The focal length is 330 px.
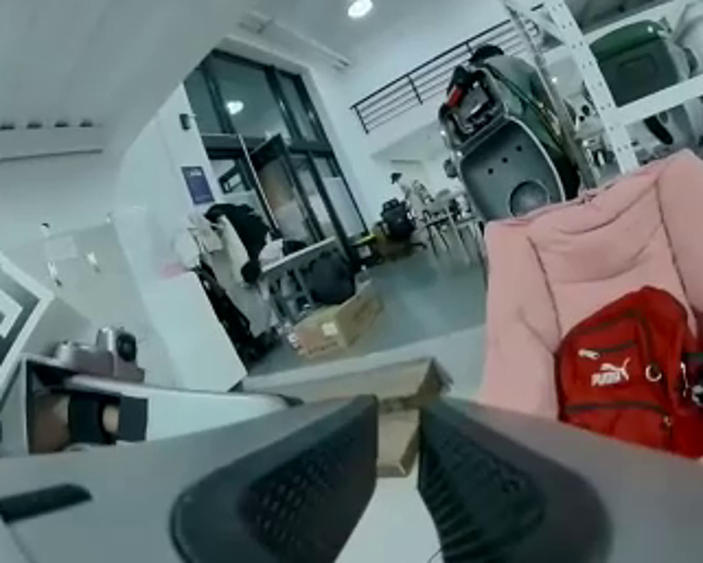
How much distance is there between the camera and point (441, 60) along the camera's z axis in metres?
5.195

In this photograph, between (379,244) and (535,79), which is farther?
(379,244)

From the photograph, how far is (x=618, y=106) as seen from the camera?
0.708m

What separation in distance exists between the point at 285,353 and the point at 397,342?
46.96 inches

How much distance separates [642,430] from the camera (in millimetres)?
418

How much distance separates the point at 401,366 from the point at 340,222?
4.612 metres

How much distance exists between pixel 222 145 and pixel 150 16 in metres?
2.818

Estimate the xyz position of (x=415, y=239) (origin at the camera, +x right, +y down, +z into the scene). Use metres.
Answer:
(1.104, -0.721, 5.629)

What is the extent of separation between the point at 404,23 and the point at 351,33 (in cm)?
116.5

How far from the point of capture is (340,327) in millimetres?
2345

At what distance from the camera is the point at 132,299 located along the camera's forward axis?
2.330m

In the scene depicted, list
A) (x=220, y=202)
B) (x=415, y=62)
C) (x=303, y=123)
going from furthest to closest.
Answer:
(x=303, y=123) > (x=415, y=62) > (x=220, y=202)

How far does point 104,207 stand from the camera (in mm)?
2578

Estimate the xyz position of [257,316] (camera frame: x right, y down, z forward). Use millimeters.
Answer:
(-1002, 379, 3510)

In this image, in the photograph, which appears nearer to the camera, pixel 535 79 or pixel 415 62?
pixel 535 79

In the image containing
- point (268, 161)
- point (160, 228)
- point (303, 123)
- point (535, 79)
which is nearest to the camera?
point (535, 79)

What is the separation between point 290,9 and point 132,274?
536.0 cm

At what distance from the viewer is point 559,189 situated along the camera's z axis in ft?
3.106

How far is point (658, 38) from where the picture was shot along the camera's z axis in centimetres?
55.0

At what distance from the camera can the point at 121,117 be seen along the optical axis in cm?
236.5

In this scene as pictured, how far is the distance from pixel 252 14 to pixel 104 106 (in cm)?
381.0

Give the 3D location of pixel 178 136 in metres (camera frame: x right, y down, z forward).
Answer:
(-2.053, -1.618, 3.440)
